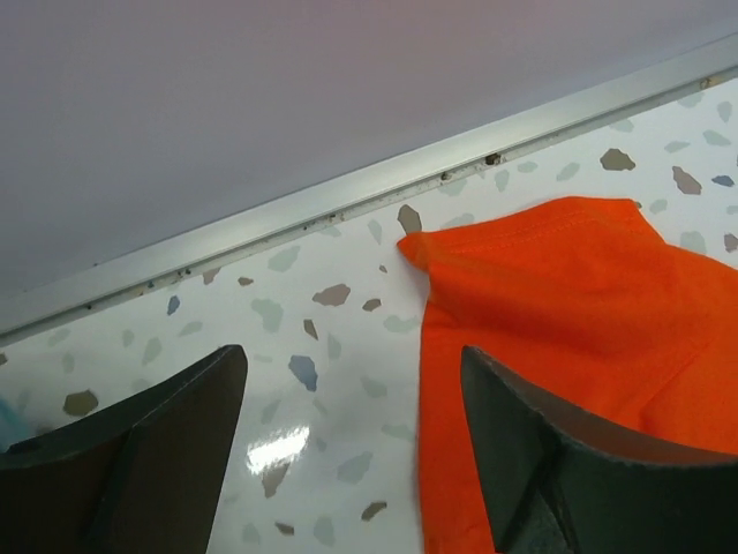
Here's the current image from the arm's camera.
Give the 3D distance separating point 714,517 and the metal rail at 346,189. Use cm.
24.3cm
What is the distance between the camera and the orange t-shirt at 577,313? Use cm.
22.7cm
Depth of point 714,517 from the viewer? Use cm.
4.5cm
Verify: point 92,279 has smaller depth from the camera than point 303,50.
No
